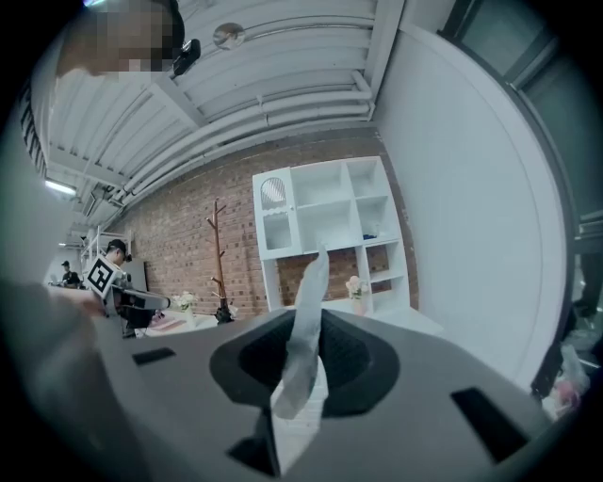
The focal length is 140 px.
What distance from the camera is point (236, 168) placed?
137.9 cm

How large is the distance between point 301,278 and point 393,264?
0.770 meters

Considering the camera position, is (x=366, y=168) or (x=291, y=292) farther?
(x=291, y=292)

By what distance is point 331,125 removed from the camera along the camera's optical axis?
1323mm

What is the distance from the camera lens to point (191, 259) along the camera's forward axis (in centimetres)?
132.8

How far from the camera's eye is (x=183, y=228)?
4.490ft

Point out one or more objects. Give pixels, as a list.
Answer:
- tissue (308, 340)

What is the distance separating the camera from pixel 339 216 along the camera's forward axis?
3.840 feet

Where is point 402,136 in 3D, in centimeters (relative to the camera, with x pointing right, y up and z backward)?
(83.4, 90.9, -95.5)

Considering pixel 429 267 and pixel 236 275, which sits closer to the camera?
pixel 429 267

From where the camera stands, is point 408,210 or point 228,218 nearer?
point 408,210

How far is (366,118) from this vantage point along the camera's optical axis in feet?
3.789

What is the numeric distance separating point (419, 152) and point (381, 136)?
0.684 meters

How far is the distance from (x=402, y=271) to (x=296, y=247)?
0.765 m

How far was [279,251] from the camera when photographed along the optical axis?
0.936m

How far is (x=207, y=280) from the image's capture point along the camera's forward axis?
1.295m

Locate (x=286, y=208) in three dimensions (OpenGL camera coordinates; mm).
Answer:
(-144, 215, -957)

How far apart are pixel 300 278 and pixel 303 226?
455mm
